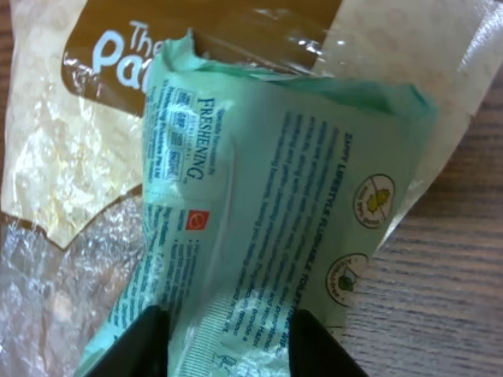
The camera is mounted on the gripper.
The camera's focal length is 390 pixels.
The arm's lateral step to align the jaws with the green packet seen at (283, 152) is 10 millimetres to the right.
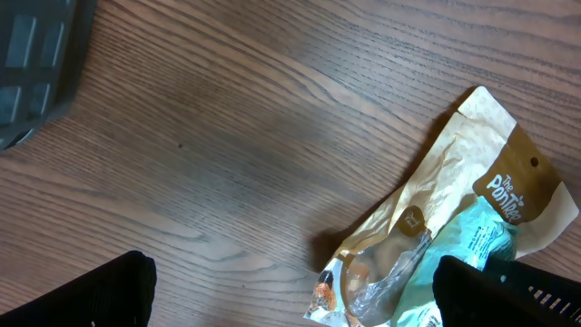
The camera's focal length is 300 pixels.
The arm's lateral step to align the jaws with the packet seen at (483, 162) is 145 millimetres to the right.
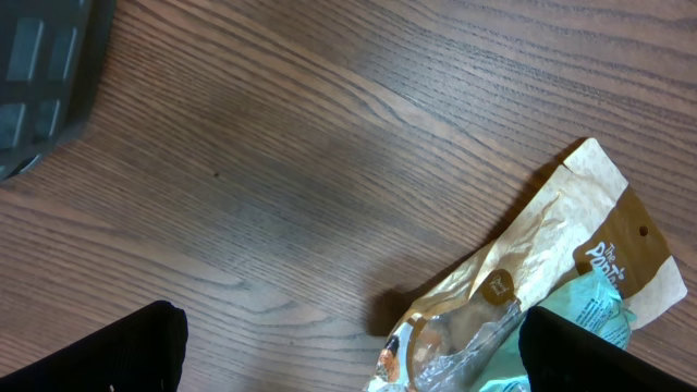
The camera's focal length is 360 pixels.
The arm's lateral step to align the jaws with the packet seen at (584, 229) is 151 millimetres to the right.
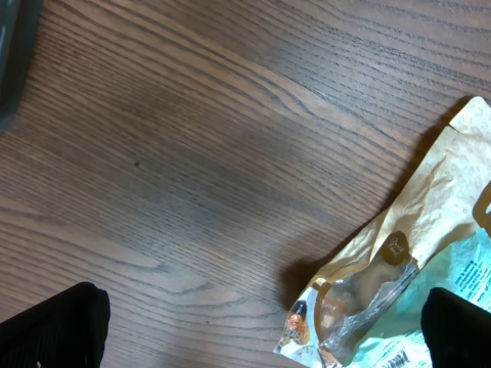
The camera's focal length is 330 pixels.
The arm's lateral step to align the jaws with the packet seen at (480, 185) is 146 millimetres to the right.
